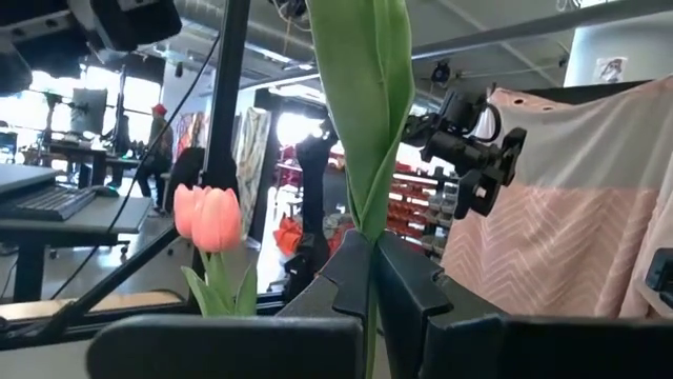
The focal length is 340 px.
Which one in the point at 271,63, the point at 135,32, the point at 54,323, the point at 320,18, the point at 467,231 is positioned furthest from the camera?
the point at 271,63

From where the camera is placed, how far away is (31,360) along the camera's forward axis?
463mm

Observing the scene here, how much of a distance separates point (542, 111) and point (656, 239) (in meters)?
0.747

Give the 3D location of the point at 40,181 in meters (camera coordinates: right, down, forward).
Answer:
(-1.011, -0.038, 1.140)

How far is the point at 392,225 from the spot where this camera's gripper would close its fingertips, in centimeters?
410.0

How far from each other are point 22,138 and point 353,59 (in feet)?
12.706

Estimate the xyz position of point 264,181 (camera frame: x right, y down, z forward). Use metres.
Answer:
(-1.022, -0.153, 4.664)

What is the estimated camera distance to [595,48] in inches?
92.77

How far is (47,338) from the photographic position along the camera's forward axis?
0.510 meters

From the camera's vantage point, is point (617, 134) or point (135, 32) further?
point (617, 134)

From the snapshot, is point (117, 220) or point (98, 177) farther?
point (98, 177)

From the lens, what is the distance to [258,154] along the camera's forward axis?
470.6cm

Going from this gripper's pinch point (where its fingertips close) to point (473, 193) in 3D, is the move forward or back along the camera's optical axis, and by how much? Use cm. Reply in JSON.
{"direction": "forward", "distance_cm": 48.0}

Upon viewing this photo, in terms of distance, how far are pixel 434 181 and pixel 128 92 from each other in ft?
12.819

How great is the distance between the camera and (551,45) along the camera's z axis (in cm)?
461.1

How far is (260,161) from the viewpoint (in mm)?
4683

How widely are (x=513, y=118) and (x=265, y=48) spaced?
397.8cm

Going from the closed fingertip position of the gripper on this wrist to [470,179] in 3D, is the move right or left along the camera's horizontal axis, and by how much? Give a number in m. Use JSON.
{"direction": "right", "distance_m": 0.210}

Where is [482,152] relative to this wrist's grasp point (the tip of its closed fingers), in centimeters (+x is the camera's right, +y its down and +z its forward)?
(24.3, -9.1, 49.3)

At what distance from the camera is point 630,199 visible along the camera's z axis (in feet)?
4.634

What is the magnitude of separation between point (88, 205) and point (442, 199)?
10.279 feet

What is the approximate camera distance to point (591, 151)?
1503 millimetres

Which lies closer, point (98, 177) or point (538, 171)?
point (538, 171)

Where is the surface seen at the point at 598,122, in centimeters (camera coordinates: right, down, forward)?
(114.4, -30.9, 148.5)

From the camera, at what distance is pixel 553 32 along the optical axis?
249.1cm

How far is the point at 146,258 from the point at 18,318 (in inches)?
8.25

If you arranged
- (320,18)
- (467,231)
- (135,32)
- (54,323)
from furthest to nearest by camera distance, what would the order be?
(467,231) → (54,323) → (135,32) → (320,18)
